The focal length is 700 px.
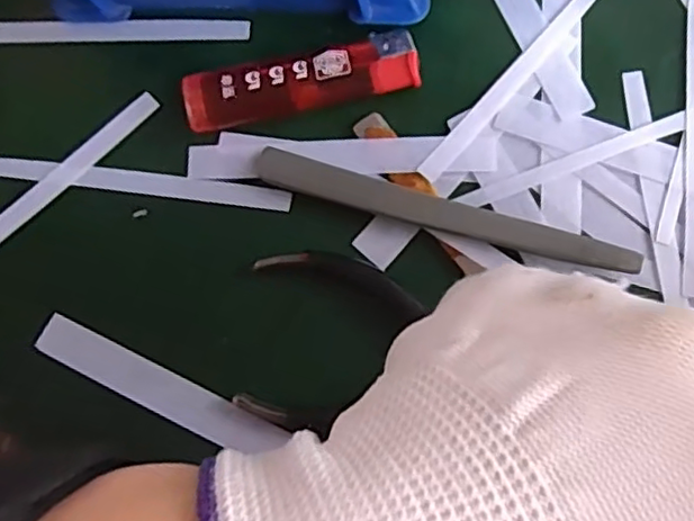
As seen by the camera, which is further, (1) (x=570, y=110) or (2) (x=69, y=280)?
(2) (x=69, y=280)

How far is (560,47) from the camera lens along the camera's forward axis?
0.243 m

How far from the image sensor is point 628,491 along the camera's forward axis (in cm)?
9.7

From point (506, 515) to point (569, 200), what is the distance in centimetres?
15.7

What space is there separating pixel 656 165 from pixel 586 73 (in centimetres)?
4.2

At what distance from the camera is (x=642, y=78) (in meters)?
0.236

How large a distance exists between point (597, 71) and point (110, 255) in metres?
0.187

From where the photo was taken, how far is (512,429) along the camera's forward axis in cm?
10.7

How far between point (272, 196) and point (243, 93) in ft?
0.122

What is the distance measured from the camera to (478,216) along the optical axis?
238 millimetres

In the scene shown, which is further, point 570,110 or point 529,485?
point 570,110

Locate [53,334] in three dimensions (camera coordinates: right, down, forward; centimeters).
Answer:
(-9.8, 2.4, 26.2)

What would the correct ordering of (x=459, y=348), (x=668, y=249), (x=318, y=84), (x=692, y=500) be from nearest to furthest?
(x=692, y=500) → (x=459, y=348) → (x=668, y=249) → (x=318, y=84)

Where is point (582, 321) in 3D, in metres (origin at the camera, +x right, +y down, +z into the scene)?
(0.040, 0.010, 0.115)

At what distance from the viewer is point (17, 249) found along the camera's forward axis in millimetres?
269

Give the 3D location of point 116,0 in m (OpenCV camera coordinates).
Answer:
(-0.082, -0.096, 0.266)

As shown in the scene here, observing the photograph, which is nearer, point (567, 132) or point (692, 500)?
point (692, 500)

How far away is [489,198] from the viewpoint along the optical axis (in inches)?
9.42

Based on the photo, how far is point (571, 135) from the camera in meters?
0.237

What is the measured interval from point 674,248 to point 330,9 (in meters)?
0.151

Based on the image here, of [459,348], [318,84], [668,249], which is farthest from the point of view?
[318,84]

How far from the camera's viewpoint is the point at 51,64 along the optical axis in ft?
1.106

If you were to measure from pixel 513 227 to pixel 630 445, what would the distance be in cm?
14.0
